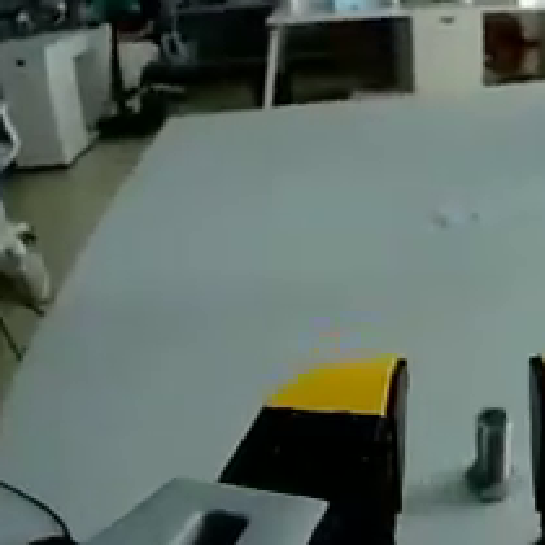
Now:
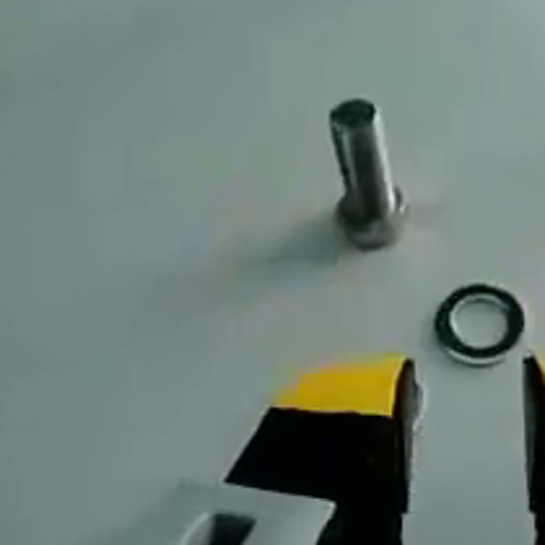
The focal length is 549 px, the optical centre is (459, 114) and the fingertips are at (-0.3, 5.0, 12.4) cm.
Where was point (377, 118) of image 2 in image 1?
[507, 422]
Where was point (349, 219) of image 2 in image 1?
[475, 480]
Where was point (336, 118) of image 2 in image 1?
[480, 419]
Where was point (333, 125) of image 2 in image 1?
[478, 424]
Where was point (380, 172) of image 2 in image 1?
[503, 455]
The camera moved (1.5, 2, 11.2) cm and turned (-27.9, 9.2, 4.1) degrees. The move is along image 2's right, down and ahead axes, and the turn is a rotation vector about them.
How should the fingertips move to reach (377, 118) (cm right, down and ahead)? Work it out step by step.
Same point in image 1: (507, 422)
Lens distortion: too large to triangulate
Depth by eye ≈ 19.8 cm
Right of the camera = (x - centre x) * depth / focal length = (377 - 459) * 19.8 / 549 = -3.0 cm
Down from the camera = (y - centre y) * depth / focal length = (118 - 114) * 19.8 / 549 = 0.1 cm
Offset = (right, down, depth) - fingertips = (-3.0, 0.1, 19.8) - (-0.3, 5.0, 12.4) = (-2.7, -4.9, 7.4) cm
Is that point where the fingertips would close? no
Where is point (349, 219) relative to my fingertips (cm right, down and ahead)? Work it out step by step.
Same point in image 1: (475, 480)
Lens distortion: too large to triangulate
Depth by eye ≈ 22.8 cm
Right of the camera ≈ -4.7 cm
Down from the camera ≈ 4.5 cm
Offset = (right, down, depth) - fingertips = (-4.7, 4.5, 22.8) - (-0.3, 5.0, 12.4) = (-4.4, -0.5, 10.4) cm
Is that point where the fingertips would close? no
